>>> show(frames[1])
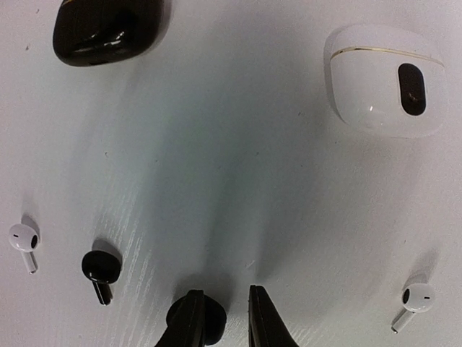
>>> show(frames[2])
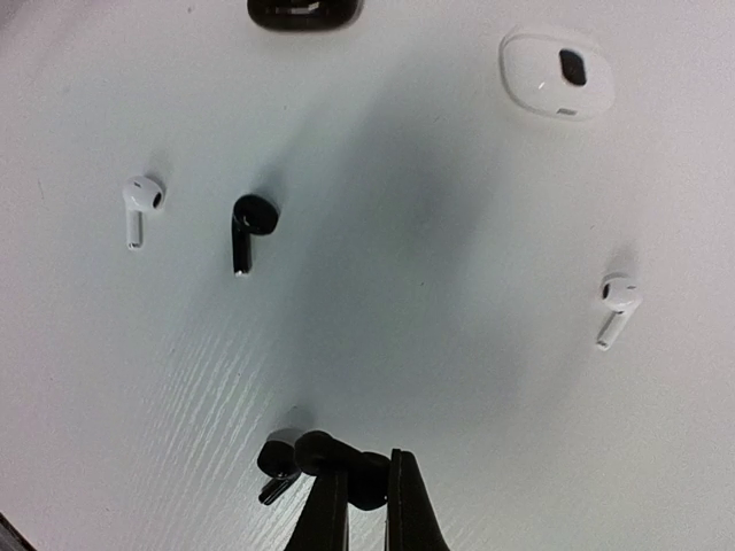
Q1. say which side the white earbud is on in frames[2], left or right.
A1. right

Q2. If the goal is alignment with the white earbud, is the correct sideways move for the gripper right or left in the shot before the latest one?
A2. left

